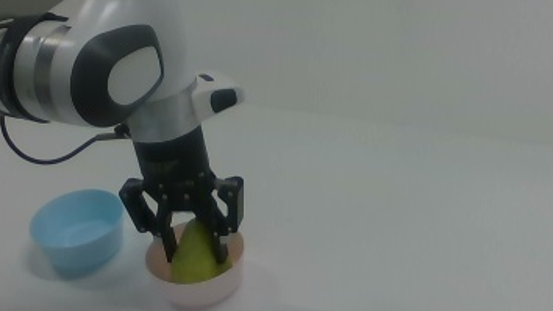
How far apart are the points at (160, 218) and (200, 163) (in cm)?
9.0
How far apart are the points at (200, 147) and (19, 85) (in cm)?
21.2
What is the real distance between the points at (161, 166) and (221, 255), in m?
0.140
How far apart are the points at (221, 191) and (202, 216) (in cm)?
3.6
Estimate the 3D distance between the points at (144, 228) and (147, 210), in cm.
2.3
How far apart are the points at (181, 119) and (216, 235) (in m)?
0.155
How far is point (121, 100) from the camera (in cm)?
86.4
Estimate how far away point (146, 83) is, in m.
0.885
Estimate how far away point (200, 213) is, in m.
1.031
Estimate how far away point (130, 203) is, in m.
1.054
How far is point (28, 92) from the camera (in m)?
0.870
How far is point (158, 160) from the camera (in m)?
0.982
